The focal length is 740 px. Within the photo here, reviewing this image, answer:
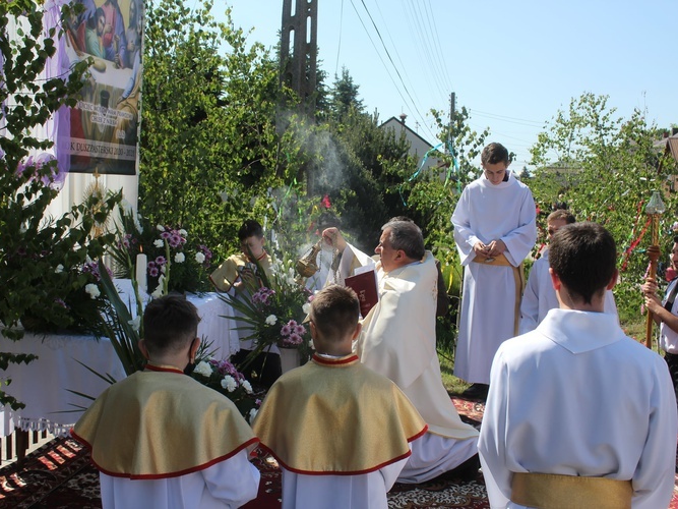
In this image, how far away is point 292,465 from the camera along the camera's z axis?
127 inches

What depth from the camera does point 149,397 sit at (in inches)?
114

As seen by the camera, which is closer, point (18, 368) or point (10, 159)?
point (10, 159)

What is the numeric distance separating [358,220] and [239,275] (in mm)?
11211

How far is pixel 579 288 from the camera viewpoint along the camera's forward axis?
7.94ft

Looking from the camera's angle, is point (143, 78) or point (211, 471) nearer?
point (211, 471)

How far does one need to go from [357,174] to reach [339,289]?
49.4 feet

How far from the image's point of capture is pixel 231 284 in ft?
22.2

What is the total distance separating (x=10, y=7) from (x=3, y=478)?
3.15 m

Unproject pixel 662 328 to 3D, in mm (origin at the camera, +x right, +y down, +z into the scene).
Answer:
(2729, 622, 6294)

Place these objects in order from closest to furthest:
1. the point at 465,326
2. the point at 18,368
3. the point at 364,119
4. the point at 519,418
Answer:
the point at 519,418 → the point at 18,368 → the point at 465,326 → the point at 364,119

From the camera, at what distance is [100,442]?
2.97 meters

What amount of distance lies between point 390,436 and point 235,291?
371cm

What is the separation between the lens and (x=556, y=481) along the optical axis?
245 centimetres

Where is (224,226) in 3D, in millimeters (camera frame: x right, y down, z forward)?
(-1234, -300, 7920)

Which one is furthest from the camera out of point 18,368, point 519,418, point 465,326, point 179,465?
point 465,326

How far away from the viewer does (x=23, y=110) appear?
3.28 metres

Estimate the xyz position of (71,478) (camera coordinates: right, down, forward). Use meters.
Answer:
(-1.78, 1.50, 4.90)

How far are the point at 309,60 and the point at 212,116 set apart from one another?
362cm

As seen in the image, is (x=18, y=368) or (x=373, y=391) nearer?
(x=373, y=391)

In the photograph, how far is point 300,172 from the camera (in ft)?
33.6

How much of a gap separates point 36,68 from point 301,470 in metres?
2.11

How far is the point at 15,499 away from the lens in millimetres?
4530
